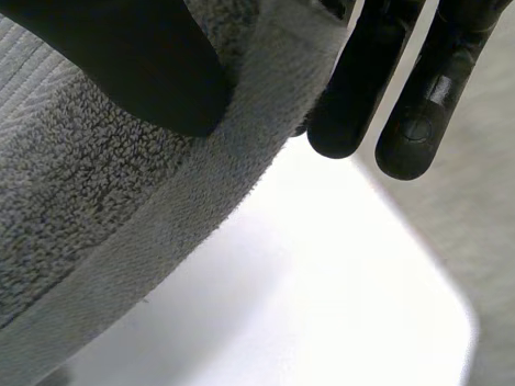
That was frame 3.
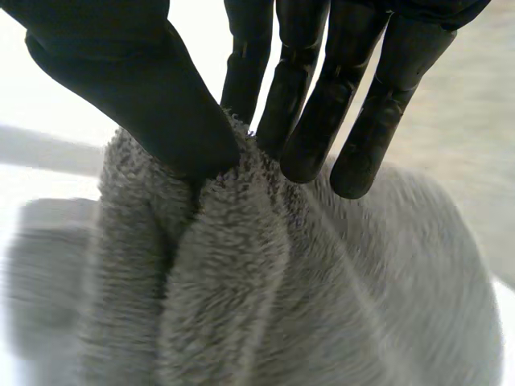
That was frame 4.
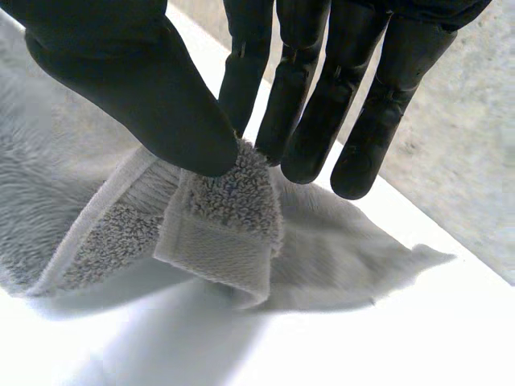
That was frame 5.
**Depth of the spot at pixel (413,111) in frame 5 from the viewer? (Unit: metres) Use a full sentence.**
The estimated depth of the spot at pixel (413,111) in frame 5 from the camera is 0.535 m.

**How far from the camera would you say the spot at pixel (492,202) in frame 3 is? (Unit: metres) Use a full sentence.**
From where the picture was taken, the spot at pixel (492,202) in frame 3 is about 0.622 m away.

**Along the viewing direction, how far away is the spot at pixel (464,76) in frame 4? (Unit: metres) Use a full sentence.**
The depth of the spot at pixel (464,76) in frame 4 is 0.590 m.

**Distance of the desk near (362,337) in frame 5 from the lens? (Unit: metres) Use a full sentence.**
Relative to the camera, the desk near (362,337) in frame 5 sits at a depth of 0.344 m.

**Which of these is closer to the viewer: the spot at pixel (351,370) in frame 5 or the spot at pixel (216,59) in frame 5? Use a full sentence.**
Out of the spot at pixel (351,370) in frame 5 and the spot at pixel (216,59) in frame 5, closest to the camera is the spot at pixel (351,370) in frame 5.

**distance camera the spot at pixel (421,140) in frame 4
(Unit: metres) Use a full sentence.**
The camera sees the spot at pixel (421,140) in frame 4 at a depth of 0.641 m.

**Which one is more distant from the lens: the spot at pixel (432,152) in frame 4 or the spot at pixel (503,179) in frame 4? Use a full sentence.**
Comparing the spot at pixel (503,179) in frame 4 and the spot at pixel (432,152) in frame 4, the more distant object is the spot at pixel (432,152) in frame 4.

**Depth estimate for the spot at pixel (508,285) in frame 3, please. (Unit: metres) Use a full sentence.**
The photo places the spot at pixel (508,285) in frame 3 at a depth of 0.649 m.

